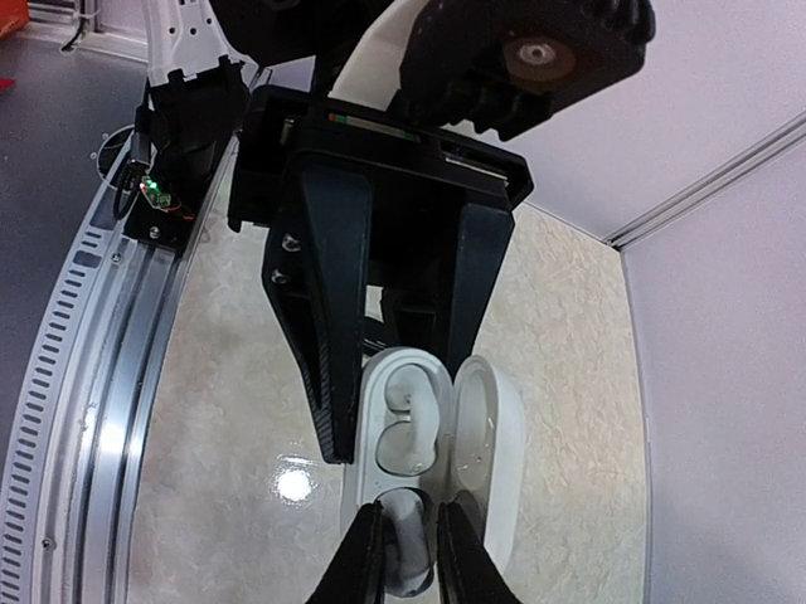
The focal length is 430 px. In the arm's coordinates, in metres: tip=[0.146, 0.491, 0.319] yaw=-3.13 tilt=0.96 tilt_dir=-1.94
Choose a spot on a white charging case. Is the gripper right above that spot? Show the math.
White charging case: pixel (482, 433)
Where the gripper would land: (409, 521)
Error right in the picture ≈ 0.010 m
Error up in the picture ≈ 0.020 m
Picture right, in the arm's axes = (cos(yaw), sin(yaw)) = (cos(-3.13), sin(-3.13)) = (-1.000, -0.012)
Picture up, in the arm's axes = (-sin(yaw), cos(yaw)) = (0.012, -1.000)
Move = error right * picture right + error up * picture up = 0.010 * (-1.000, -0.012) + 0.020 * (0.012, -1.000) = (-0.010, -0.020) m
Goal = tip + move = (0.146, 0.491) + (-0.010, -0.020) = (0.136, 0.471) m
Distance to move = sqrt((-0.010)^2 + (-0.020)^2) = 0.022 m
Lined up (within 0.02 m)? 0.022 >= 0.02, so no
